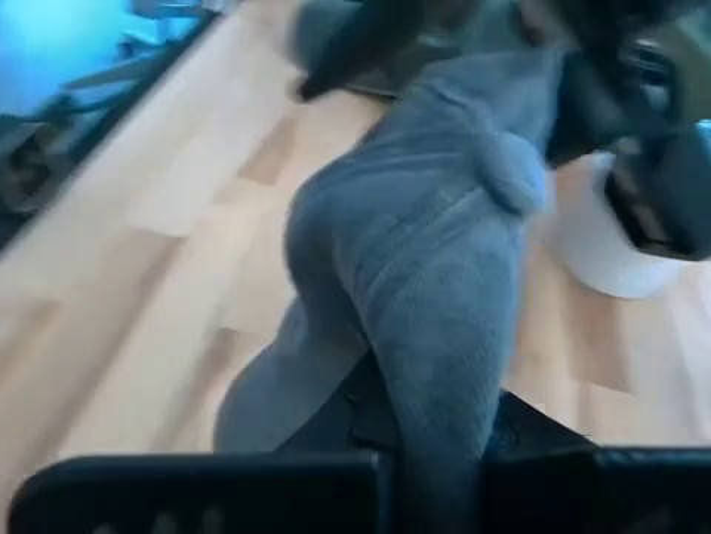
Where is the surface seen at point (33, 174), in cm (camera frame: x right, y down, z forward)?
(-20.2, -5.8, 30.0)

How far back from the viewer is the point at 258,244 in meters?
0.33

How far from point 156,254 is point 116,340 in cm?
6.6

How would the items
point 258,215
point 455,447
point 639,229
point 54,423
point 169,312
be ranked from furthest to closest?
point 258,215
point 169,312
point 54,423
point 639,229
point 455,447

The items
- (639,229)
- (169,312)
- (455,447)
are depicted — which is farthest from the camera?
(169,312)

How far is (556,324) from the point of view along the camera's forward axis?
33.4 cm

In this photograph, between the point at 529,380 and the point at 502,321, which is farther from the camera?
the point at 529,380

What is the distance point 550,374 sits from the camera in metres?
0.31

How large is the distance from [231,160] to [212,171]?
0.064 feet

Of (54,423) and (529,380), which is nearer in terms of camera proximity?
(54,423)

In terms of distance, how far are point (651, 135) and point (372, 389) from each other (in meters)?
0.12

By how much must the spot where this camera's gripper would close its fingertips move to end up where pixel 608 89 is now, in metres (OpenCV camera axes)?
(0.067, -0.074, 0.039)

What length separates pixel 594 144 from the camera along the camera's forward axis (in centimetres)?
14.9

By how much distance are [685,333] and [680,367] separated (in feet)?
0.11

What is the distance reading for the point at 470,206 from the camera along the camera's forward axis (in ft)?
0.29

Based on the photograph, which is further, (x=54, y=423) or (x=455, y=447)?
(x=54, y=423)

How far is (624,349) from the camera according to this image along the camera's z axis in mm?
329

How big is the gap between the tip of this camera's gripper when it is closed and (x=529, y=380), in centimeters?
22.2

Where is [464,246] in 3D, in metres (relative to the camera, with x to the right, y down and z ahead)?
(0.019, -0.004, 0.085)

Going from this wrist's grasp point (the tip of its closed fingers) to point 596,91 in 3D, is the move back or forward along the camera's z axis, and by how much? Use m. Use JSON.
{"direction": "forward", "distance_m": 0.038}

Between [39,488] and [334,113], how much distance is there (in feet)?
1.45

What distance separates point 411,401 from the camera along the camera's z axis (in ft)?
0.24

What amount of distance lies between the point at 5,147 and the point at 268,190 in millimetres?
165

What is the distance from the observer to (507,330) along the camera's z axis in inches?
3.22

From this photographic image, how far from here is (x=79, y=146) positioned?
0.35 m

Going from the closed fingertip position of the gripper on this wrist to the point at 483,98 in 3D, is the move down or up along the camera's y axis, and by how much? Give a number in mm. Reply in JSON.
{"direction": "up", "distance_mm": 56}

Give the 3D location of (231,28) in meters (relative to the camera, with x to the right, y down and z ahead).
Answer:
(-0.133, -0.257, 0.516)
